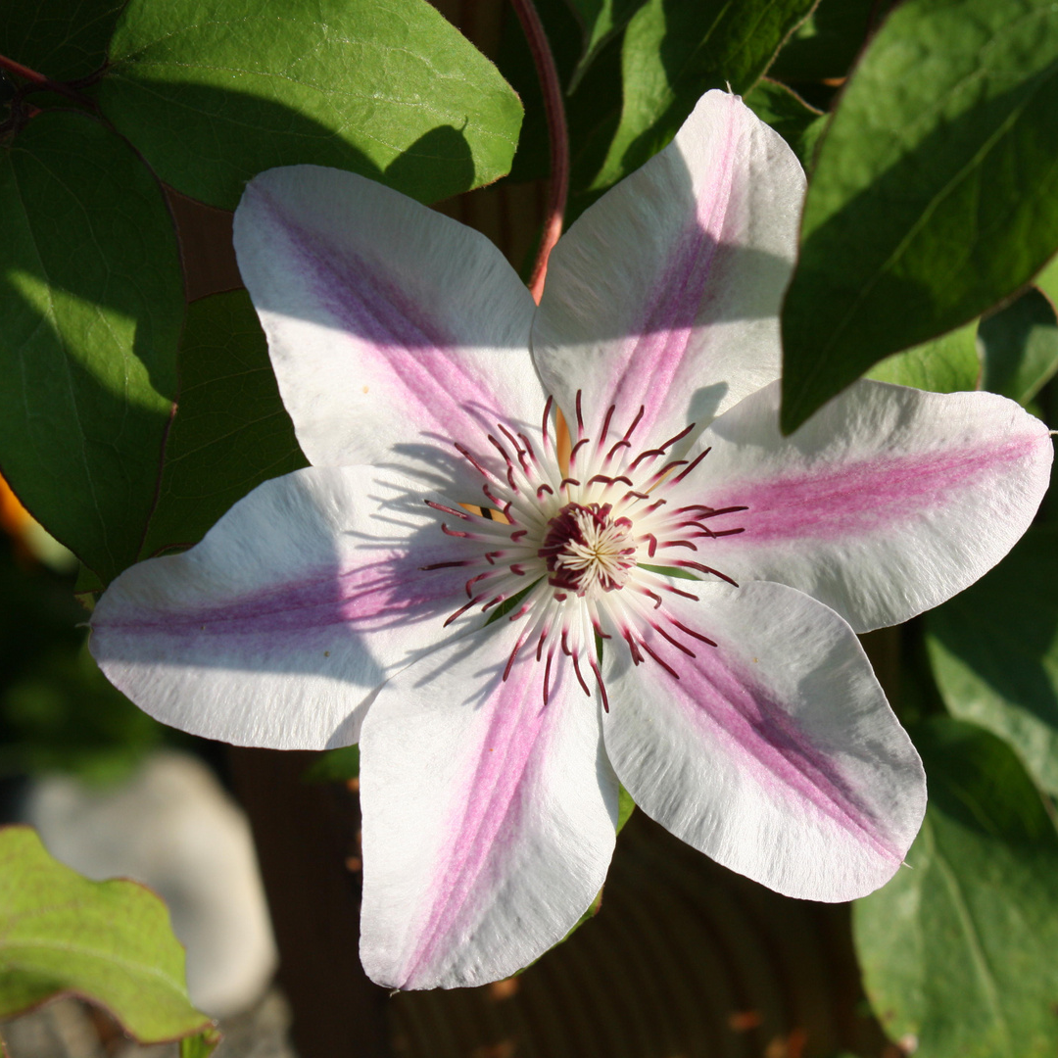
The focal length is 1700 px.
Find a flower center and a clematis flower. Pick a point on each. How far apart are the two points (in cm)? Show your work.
Flower center: at (586, 541), depth ≈ 23.8 cm
Clematis flower: at (567, 553), depth ≈ 23.7 cm
Difference in the image plane ≈ 0.3 cm
Depth difference = 23.8 − 23.7 = 0.1 cm
Distance = √(difference in the image plane² + depth difference²) = √(0.3² + 0.1²) = 0.3 cm
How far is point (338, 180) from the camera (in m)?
0.213
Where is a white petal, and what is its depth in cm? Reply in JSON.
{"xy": [284, 609], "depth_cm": 21.9}
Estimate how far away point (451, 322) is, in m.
0.222
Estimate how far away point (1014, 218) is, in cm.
18.6
